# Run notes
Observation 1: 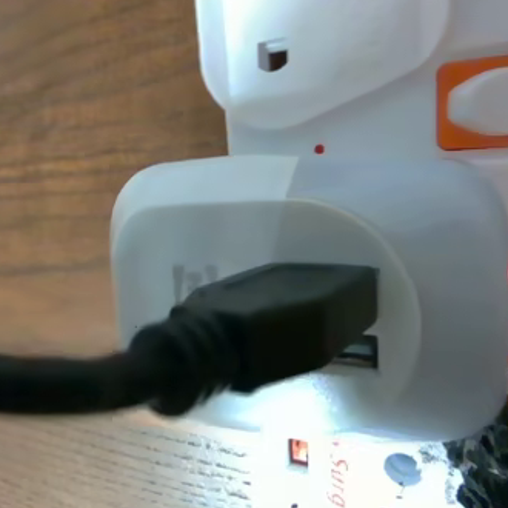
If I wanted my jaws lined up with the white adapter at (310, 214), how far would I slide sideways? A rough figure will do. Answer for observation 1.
0.02 m right
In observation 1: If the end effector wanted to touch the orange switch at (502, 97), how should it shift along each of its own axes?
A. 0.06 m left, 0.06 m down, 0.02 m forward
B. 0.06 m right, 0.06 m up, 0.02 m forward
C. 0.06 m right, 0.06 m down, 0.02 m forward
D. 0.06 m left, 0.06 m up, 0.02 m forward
B.
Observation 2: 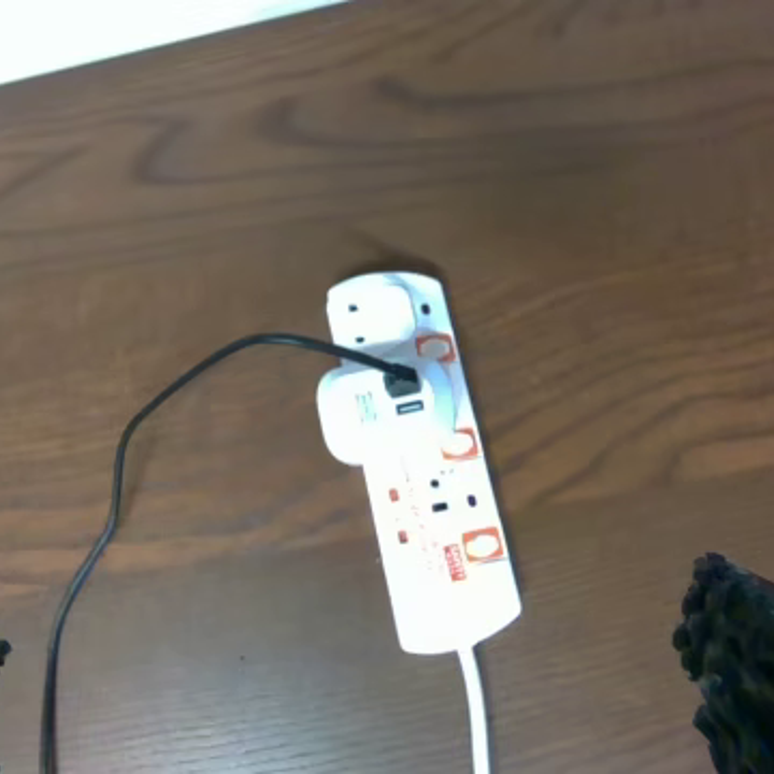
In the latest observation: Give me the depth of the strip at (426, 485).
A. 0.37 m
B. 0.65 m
A.
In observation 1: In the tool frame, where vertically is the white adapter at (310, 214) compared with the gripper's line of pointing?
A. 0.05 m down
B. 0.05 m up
B.
